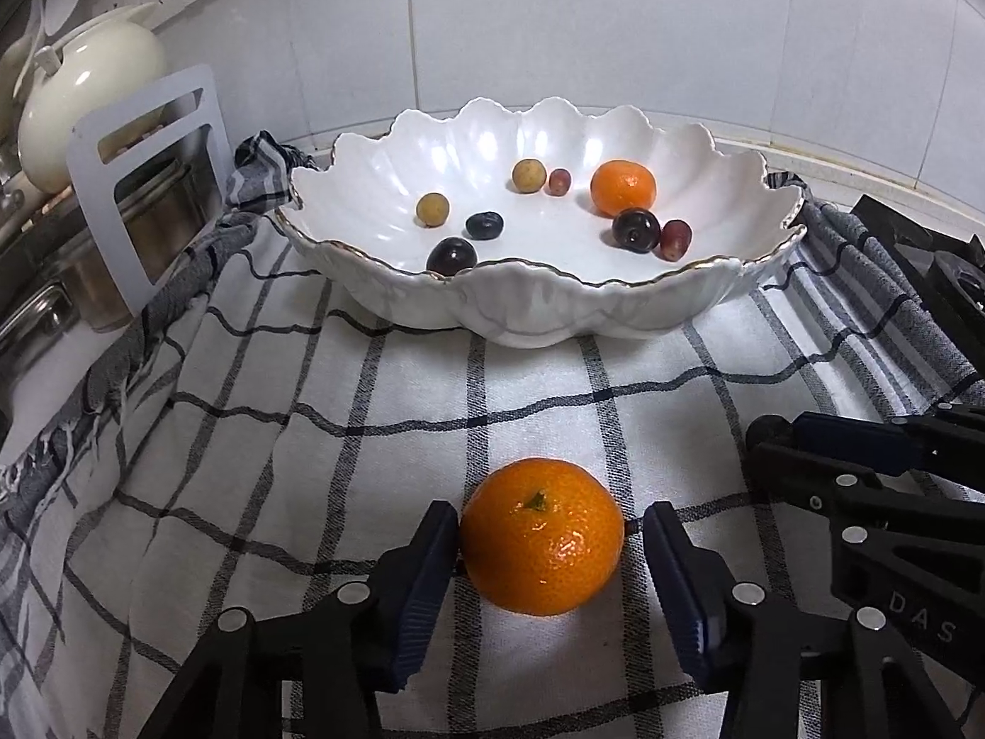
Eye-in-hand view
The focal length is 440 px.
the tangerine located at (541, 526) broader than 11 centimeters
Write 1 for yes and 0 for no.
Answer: 0
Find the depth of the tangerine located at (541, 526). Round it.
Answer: 11 centimeters.
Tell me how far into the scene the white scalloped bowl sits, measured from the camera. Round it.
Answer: 12 centimeters.
